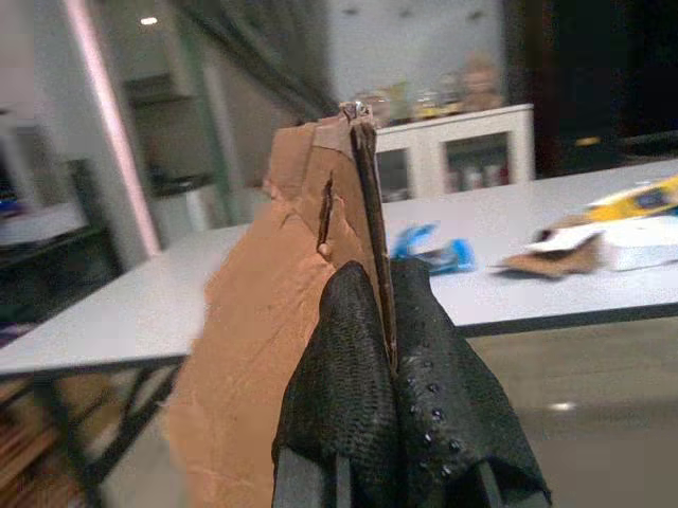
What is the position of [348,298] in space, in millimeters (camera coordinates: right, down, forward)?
(1, 8, 74)

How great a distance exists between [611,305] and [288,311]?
381 millimetres

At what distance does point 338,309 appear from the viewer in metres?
0.073

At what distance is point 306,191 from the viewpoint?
0.158 m

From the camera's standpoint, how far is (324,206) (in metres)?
0.144

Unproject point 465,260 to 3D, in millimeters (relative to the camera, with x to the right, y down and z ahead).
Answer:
(158, 11, 559)

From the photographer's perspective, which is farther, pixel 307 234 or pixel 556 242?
pixel 556 242

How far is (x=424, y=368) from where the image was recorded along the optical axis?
63mm

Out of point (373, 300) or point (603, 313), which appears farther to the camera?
point (603, 313)

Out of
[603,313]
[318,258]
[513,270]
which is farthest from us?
[513,270]

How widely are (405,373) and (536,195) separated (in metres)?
0.922

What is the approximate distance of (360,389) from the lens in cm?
6.0

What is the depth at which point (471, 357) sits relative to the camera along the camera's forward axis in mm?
69

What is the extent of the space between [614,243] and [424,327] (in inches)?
19.84

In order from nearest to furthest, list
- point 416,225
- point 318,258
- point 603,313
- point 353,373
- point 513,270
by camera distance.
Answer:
point 353,373 → point 318,258 → point 603,313 → point 513,270 → point 416,225

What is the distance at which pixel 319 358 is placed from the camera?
0.067 meters

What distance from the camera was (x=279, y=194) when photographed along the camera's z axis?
0.178 metres

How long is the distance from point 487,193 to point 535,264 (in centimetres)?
50.8

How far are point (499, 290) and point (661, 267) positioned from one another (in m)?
0.173

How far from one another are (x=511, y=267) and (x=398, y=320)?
48.7cm

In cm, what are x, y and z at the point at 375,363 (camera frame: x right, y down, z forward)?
(0.5, 1.6, 6.3)

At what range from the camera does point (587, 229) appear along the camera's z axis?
0.529 metres

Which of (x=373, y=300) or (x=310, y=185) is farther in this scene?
(x=310, y=185)
